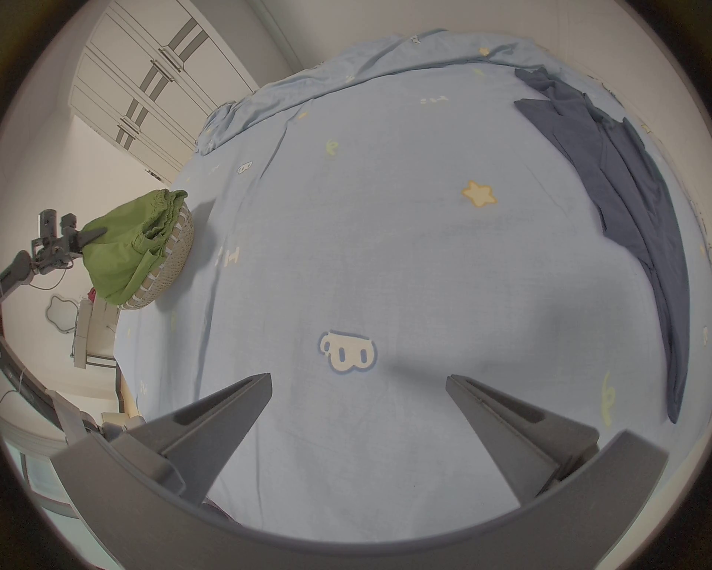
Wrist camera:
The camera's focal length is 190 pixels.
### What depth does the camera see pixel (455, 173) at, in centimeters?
17.7

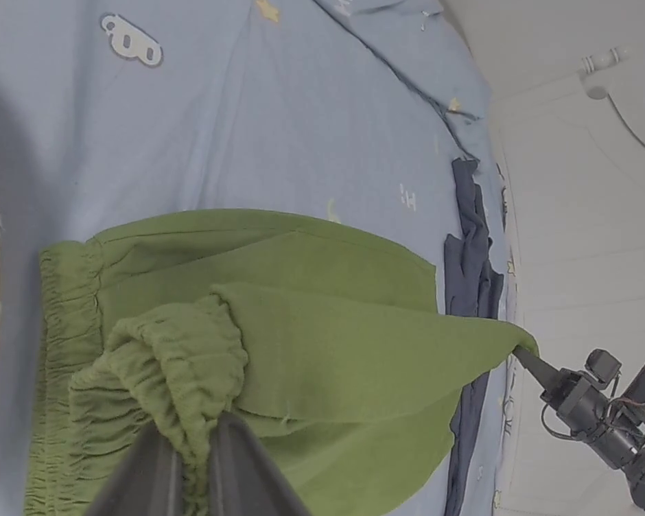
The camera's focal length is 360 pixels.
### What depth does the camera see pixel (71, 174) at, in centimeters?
15.8

